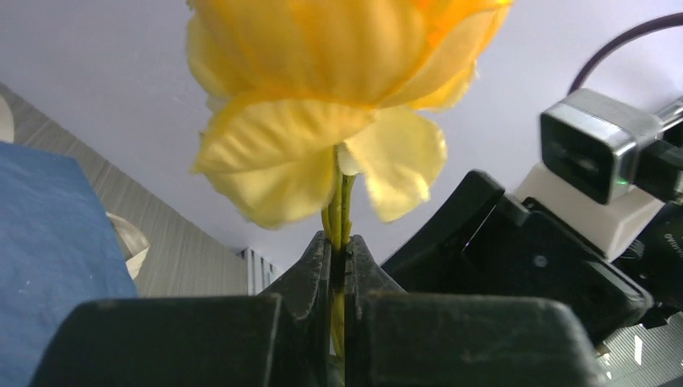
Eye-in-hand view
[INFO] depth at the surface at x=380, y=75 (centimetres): 7.4
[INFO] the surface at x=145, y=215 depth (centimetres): 50.4
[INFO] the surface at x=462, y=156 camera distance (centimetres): 66.4
